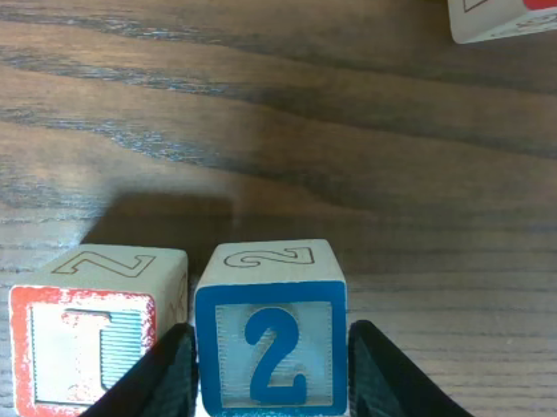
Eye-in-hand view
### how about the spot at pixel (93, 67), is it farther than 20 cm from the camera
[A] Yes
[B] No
[B]

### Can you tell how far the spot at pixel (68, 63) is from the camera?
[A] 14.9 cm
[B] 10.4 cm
[B]

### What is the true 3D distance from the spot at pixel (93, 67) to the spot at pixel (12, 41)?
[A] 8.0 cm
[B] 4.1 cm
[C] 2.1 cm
[C]

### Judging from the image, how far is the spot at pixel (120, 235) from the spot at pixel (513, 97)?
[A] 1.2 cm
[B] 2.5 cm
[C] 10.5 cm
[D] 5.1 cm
[C]

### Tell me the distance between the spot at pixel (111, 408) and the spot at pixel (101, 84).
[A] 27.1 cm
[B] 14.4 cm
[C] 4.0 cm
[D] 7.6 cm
[D]

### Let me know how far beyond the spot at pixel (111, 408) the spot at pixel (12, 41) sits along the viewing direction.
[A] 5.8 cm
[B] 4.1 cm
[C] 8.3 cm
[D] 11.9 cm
[B]

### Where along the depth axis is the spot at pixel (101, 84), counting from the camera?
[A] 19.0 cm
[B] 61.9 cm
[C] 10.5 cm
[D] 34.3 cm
[C]

